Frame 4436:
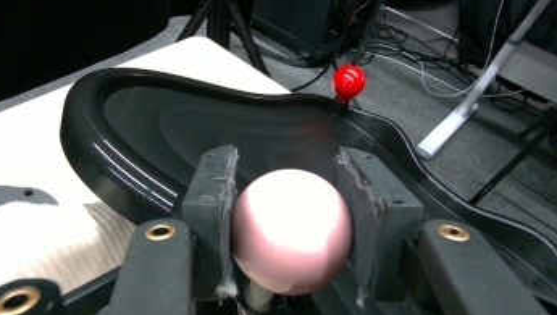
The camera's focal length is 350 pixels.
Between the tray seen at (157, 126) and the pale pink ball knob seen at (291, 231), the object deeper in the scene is the tray.
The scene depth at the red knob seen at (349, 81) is 0.329m.
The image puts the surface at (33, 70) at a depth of 1.036m.
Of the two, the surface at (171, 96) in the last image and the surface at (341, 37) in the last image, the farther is the surface at (341, 37) in the last image.
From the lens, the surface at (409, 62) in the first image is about 1.908m away.
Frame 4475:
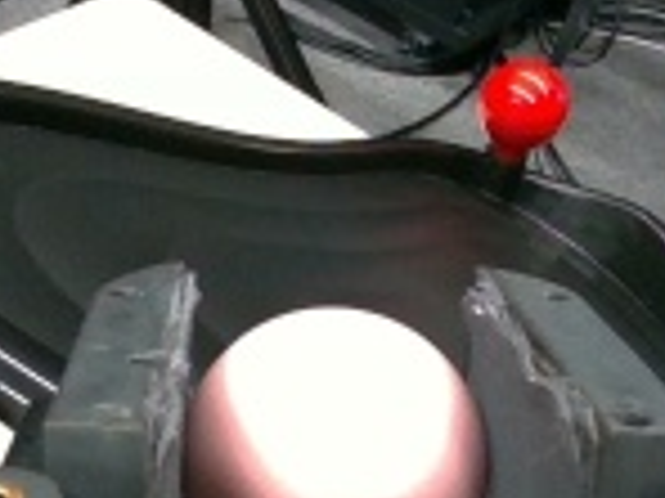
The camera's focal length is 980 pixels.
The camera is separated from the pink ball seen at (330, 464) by 0.086m.
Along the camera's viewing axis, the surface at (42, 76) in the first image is 1.072m out.
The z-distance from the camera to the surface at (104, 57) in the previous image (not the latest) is 1.254m.
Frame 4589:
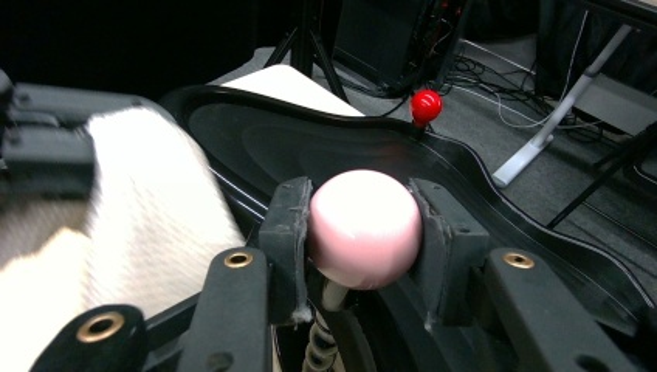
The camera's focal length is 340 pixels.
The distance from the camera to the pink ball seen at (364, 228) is 0.084m.
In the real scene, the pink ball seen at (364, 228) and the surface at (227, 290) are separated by 0.037m, point to point.
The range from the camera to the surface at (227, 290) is 0.061m.
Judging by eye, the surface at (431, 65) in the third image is 1.742m from the camera.
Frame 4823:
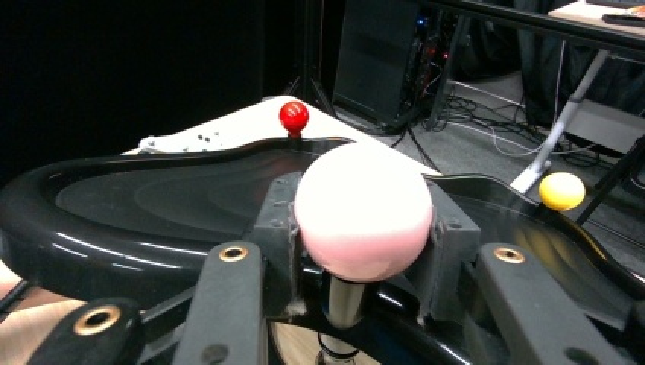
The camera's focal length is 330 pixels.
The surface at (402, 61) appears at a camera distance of 1.509m.
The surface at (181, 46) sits 1.164m from the camera.
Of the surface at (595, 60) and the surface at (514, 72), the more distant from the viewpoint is the surface at (514, 72).
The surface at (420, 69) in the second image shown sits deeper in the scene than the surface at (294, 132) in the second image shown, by 1.183m.
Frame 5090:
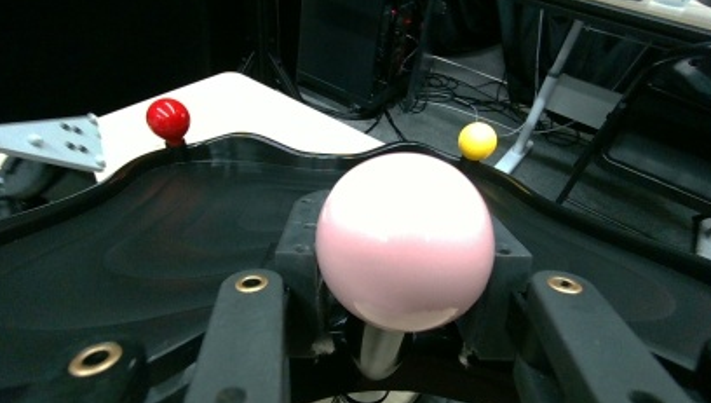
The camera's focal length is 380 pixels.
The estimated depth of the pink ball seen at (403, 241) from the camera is 0.071m.
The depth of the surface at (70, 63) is 1.037m.
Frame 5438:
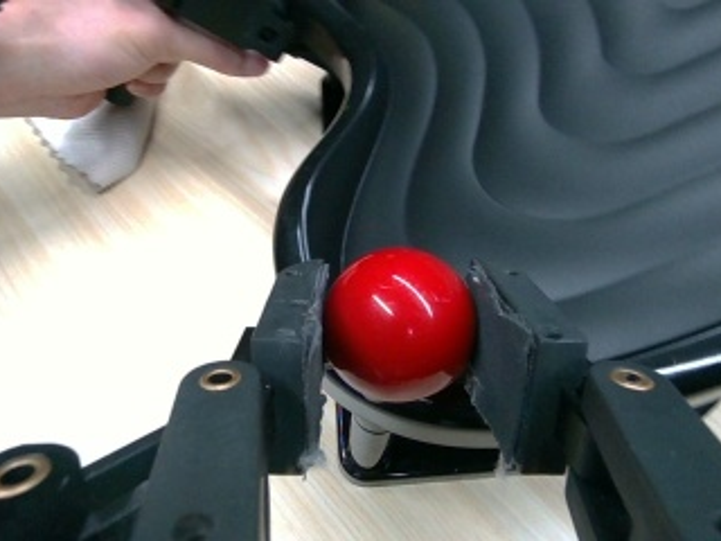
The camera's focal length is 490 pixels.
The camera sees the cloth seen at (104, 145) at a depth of 0.312m.
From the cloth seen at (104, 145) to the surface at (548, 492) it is 0.320m.
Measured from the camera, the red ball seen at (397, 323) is 0.091m away.
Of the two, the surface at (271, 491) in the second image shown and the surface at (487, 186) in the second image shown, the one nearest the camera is the surface at (271, 491) in the second image shown.
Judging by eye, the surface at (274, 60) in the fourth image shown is 1.599m from the camera.
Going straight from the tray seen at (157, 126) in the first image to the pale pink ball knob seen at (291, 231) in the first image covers 0.117m.
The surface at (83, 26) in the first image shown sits 1.114m from the camera.
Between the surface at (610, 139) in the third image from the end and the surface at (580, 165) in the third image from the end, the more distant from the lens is the surface at (580, 165) in the third image from the end.
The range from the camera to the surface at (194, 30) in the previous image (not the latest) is 1.388m.
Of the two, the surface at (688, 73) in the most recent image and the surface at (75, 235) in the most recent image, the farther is the surface at (75, 235) in the most recent image.
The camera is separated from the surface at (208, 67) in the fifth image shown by 1.536m.
